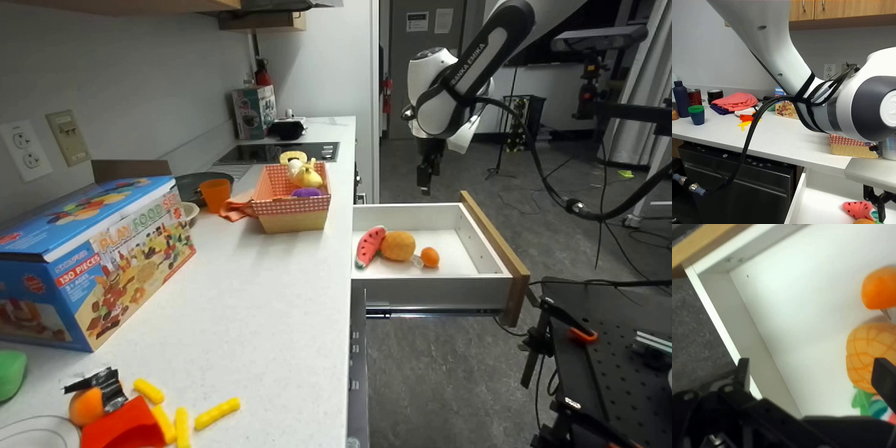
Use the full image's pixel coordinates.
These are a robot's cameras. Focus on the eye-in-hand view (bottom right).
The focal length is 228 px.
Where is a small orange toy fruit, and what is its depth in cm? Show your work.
Pixel: (884, 287)
Edges: (884, 267), (884, 310)
Size in pixels = 310 - 267 = 43 px
Physical size: about 5.4 cm
Distance from the camera = focal length * physical size / size in pixels = 228 * 5.4 / 43 = 28.6 cm
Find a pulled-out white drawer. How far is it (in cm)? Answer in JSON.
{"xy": [715, 314], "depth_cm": 29.9}
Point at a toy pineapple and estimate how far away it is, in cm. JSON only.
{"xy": [872, 345], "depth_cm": 28.4}
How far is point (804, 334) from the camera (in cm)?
36.6
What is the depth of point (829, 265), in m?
0.324
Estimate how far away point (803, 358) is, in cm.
38.0
